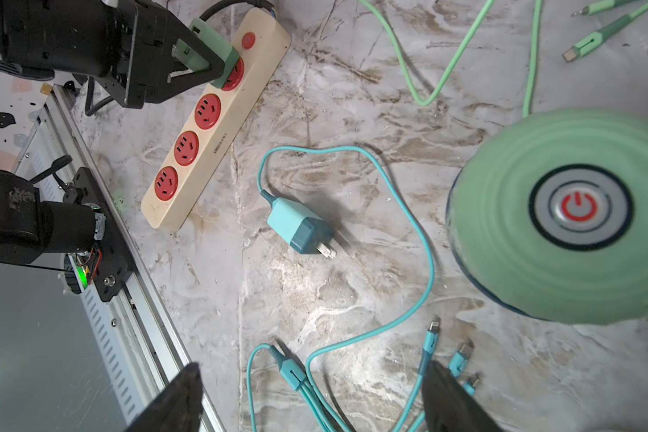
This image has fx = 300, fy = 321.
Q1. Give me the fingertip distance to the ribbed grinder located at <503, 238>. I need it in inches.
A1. 3.4 inches, roughly.

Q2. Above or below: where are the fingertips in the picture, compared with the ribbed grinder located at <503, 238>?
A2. The fingertips appear below the ribbed grinder located at <503, 238> in the picture.

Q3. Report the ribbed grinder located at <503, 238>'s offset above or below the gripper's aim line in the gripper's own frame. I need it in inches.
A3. Move 1.0 inches up.

